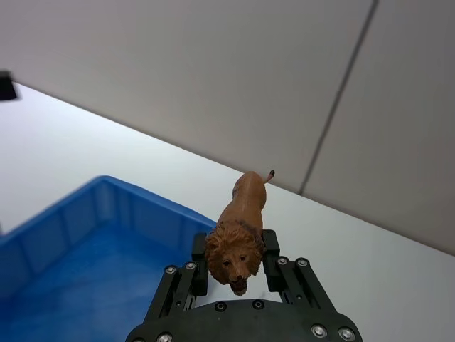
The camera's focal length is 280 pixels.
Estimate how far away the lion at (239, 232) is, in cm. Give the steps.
Actual span ≈ 2.6 cm
Endpoints: (215, 229), (260, 236)
Span in the image = sqrt((260 - 215)^2 + (236 - 229)^2) = 46 px
Depth = focal length * actual span / span in the image = 280 * 2.6 / 46 = 15.8 cm
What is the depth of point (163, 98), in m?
0.564
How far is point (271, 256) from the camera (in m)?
0.156
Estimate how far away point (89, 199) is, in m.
0.345
